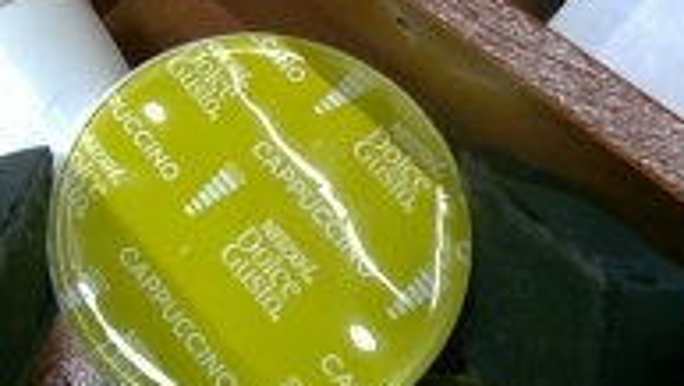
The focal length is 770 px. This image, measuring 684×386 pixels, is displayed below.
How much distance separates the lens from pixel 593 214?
0.263 feet

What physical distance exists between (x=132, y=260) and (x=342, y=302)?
26 mm

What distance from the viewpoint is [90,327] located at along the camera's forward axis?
0.084 metres

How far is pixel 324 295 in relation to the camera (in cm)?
9.5

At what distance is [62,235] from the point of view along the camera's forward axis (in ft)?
0.273

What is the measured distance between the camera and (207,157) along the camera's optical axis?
99 millimetres

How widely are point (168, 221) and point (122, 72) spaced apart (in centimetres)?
2.4

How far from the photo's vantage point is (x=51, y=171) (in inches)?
3.86

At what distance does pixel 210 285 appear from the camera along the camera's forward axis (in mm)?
95

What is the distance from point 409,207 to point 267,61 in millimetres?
29

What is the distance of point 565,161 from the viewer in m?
0.087

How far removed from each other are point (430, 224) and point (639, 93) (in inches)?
0.98

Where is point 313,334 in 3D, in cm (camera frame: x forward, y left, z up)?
(9.4, 0.4, -1.7)

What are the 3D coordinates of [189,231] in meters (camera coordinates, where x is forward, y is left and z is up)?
(0.096, 0.019, -0.005)

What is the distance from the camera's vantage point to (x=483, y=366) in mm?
88

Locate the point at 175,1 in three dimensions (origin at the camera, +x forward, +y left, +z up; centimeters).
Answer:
(14.6, 3.2, 3.7)

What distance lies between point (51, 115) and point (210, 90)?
22mm

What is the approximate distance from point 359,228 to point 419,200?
0.41 inches
